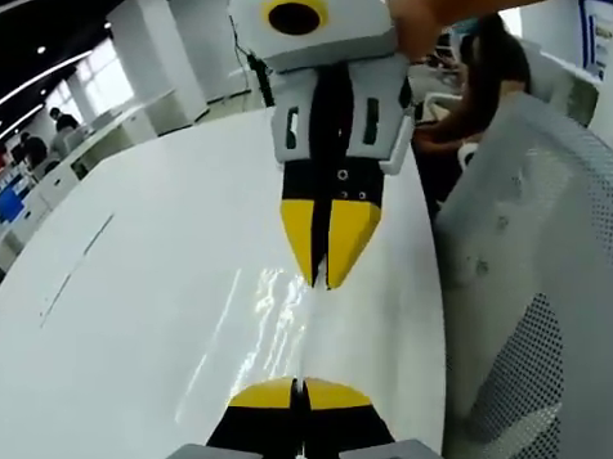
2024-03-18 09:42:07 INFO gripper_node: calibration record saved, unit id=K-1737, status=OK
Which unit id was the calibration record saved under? Unit id K-1737
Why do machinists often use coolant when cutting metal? Coolant carries away heat and reduces friction, which helps the cutting tool last longer.
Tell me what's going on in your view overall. My gripper's yellow tips are at the bottom of the view, and another gripper with yellow tips is held out above a shiny white surface. A grey mesh chair back is on the right, and people are sitting in the background. The room looks like a bright office or lab with pillars and windows.
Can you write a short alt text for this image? Two sets of yellow-tipped gripper jaws face each other over a glossy white table in an office-like room.
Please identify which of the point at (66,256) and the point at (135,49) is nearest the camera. The point at (66,256)
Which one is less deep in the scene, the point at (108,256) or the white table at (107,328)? The white table at (107,328)
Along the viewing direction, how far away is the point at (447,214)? 26.5 centimetres
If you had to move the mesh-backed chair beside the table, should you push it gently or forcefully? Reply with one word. Gently
